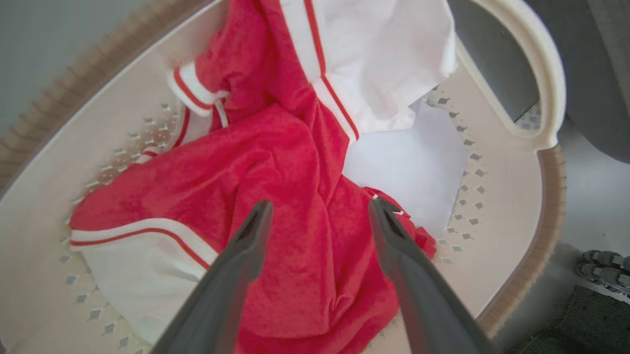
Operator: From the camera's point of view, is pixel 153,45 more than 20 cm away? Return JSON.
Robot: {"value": false}
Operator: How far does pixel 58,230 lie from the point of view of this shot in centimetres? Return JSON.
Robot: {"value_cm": 14.3}
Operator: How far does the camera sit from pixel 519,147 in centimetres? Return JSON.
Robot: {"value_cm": 14.4}
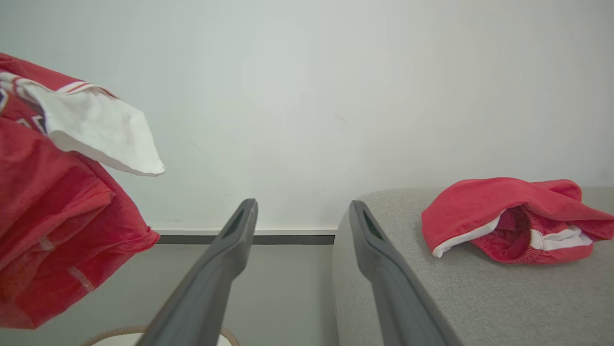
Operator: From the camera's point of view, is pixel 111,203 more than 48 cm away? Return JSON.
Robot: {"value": false}
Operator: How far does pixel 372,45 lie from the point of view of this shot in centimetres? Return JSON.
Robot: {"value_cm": 56.0}
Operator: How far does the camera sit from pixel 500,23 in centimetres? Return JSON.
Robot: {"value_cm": 52.7}
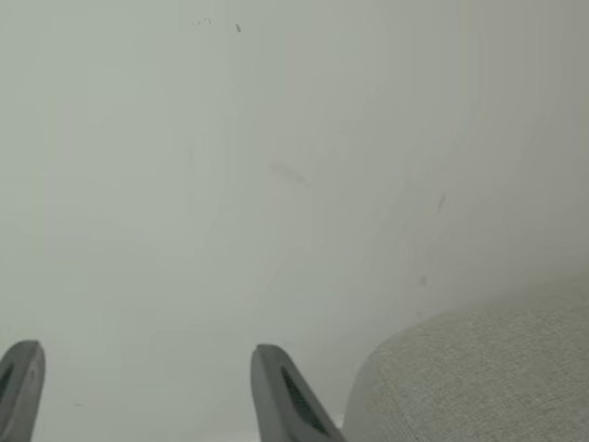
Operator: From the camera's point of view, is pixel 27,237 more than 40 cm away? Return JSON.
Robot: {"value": true}
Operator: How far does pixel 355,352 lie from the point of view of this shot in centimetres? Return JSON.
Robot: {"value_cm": 72.4}
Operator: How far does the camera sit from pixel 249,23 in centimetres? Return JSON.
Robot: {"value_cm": 60.1}
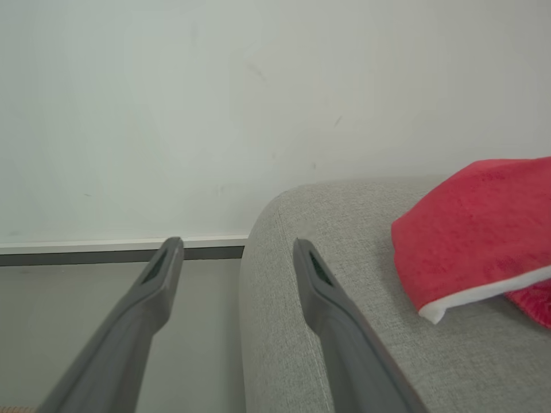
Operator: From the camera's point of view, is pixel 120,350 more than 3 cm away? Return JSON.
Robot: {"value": true}
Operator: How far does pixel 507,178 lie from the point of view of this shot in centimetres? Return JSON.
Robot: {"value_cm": 17.6}
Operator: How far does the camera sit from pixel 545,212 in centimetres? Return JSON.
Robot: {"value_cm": 15.2}
